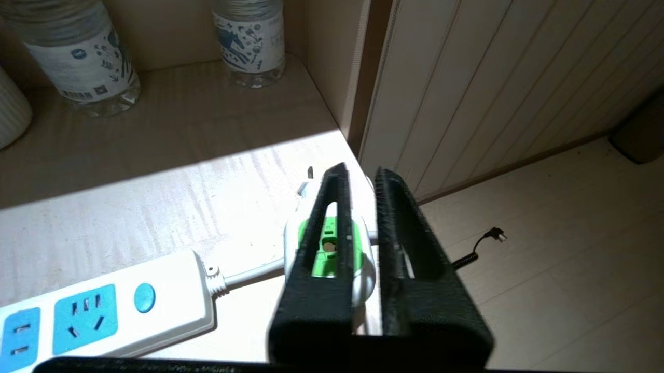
further back: the spot at (607, 87) or the spot at (234, 210): the spot at (607, 87)
further back: the spot at (217, 328) or the spot at (19, 116): the spot at (19, 116)
depth to the spot at (116, 246): 28 cm
the spot at (135, 239) camera depth: 28 cm
